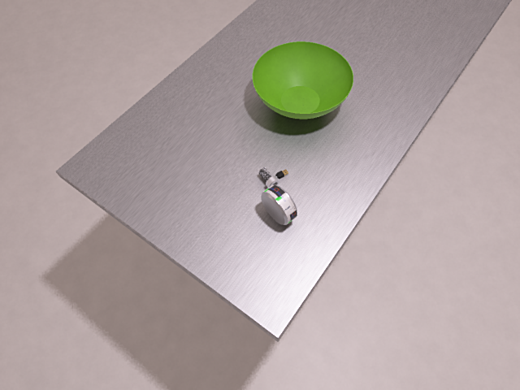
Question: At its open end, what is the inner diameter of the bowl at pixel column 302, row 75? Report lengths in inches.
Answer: Approx. 9.5 inches

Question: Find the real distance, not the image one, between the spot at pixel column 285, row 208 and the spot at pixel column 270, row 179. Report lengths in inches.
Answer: Approx. 4.3 inches

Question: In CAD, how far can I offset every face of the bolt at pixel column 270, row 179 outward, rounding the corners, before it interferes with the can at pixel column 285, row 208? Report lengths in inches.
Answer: Approx. 0.9 inches

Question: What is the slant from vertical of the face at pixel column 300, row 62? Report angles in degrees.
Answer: Approx. 43 deg

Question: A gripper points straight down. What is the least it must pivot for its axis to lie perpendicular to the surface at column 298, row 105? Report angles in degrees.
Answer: Approx. 0 deg

